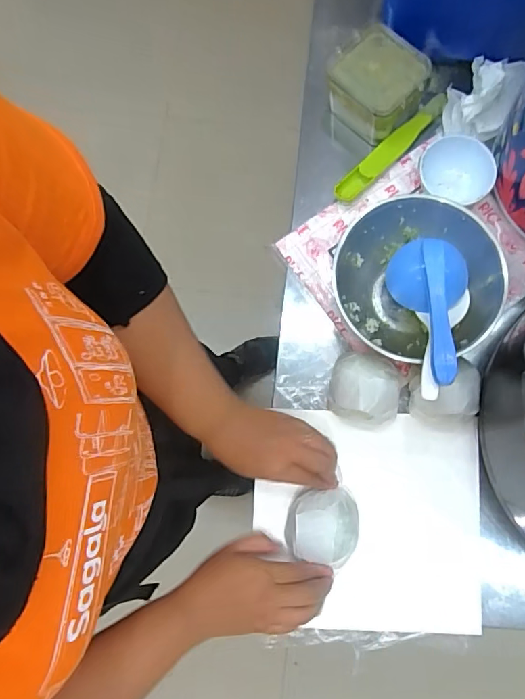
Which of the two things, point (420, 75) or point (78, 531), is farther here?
point (420, 75)

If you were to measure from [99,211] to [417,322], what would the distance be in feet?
1.239

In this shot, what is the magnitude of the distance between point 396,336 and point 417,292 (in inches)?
2.44

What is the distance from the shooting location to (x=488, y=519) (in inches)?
20.58

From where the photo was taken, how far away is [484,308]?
525 millimetres

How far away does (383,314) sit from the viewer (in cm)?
59.3

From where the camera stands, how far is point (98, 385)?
307 millimetres

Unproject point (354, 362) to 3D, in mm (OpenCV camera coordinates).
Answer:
(110, 15, 536)

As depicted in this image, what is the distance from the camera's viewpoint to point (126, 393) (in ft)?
1.080

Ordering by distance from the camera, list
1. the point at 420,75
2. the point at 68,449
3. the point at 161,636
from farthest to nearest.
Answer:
the point at 420,75 > the point at 161,636 > the point at 68,449

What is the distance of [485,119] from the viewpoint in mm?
603

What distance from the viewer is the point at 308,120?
2.290ft

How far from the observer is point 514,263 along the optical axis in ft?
1.936

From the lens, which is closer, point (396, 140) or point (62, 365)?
point (62, 365)

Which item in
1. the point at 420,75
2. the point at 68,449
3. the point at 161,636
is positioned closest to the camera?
the point at 68,449

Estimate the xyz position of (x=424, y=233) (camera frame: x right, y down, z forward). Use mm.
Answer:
(202, -141, 567)

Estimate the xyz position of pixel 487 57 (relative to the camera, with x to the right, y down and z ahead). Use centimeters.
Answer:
(30.6, -39.1, 62.3)

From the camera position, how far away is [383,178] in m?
0.629

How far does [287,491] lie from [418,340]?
9.46 inches

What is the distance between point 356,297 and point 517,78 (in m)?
0.379

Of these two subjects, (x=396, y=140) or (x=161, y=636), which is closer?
(x=161, y=636)

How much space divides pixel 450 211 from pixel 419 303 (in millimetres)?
111

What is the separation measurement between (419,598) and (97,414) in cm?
44.1
